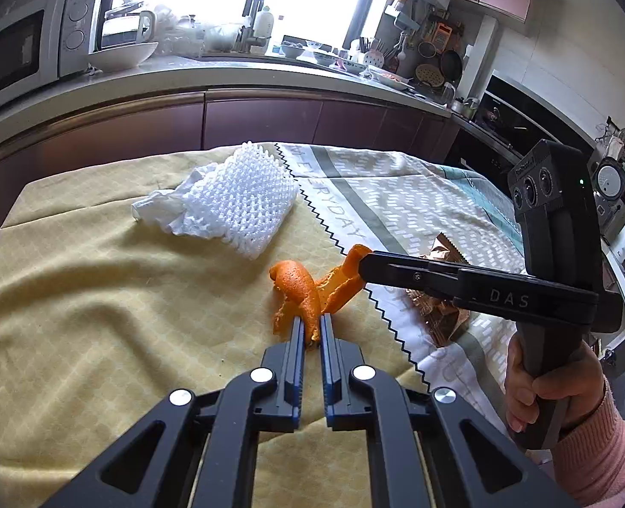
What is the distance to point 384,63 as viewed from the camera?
1273 millimetres

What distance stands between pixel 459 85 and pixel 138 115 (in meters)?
2.065

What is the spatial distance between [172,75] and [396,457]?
0.561 meters

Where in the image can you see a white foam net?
(239, 204)

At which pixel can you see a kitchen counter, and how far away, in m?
(222,73), 0.418 m

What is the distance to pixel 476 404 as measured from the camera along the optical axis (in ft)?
0.496

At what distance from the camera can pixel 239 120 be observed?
52.6 cm

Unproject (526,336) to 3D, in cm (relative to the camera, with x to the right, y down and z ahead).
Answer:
(13.4, 5.1, 11.8)

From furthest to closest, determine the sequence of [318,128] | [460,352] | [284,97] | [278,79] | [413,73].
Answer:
[413,73] → [318,128] → [284,97] → [278,79] → [460,352]

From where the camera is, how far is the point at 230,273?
7.24 inches

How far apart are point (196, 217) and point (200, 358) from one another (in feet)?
0.324

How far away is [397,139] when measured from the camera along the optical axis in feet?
3.409

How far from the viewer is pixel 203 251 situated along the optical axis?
0.190 meters

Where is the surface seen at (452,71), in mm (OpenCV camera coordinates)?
(1046, -1363, 1407)

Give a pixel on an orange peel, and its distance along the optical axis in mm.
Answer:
[303, 289], 149 mm

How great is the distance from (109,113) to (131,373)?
1.499ft

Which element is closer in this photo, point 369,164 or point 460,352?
point 460,352

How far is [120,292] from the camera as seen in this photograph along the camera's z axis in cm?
14.3

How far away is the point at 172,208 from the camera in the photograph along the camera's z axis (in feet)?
0.621

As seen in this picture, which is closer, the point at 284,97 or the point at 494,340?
the point at 494,340
